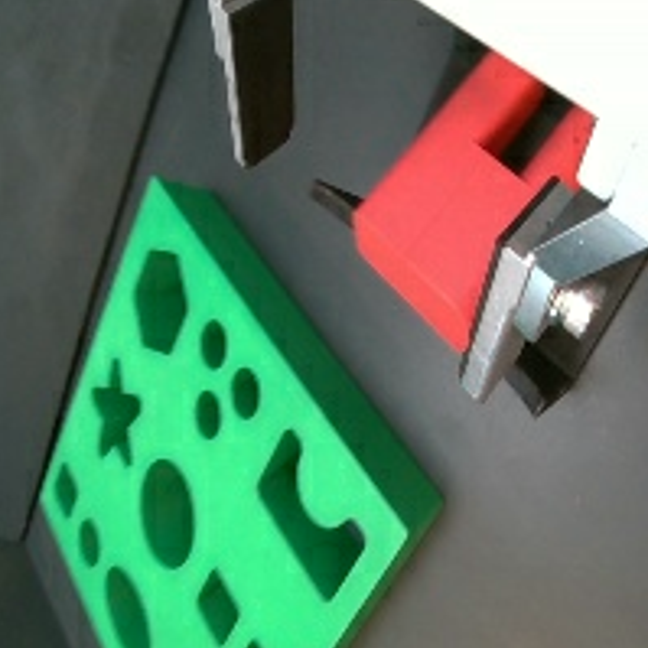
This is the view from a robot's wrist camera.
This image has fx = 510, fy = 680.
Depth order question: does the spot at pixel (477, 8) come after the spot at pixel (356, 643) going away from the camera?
no
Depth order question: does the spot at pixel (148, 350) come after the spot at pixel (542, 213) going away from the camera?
yes
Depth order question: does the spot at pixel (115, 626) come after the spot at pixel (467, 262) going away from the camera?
yes
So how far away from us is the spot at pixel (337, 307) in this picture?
The camera is 311 mm from the spot at pixel (337, 307).
